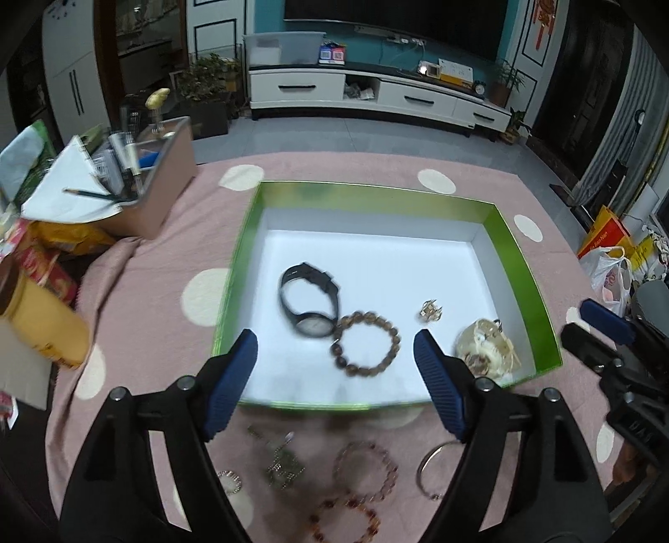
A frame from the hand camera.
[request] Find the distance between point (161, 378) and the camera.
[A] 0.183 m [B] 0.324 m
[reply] [A] 0.183 m
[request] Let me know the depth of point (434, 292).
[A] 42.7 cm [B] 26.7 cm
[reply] [B] 26.7 cm
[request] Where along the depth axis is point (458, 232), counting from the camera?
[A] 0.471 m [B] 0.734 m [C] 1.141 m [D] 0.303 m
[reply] [D] 0.303 m
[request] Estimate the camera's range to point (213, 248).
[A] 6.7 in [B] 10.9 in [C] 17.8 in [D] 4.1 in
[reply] [B] 10.9 in
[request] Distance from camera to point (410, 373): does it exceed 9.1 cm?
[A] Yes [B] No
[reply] [A] Yes
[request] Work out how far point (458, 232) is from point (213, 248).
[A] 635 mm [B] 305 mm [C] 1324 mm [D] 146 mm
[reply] [B] 305 mm
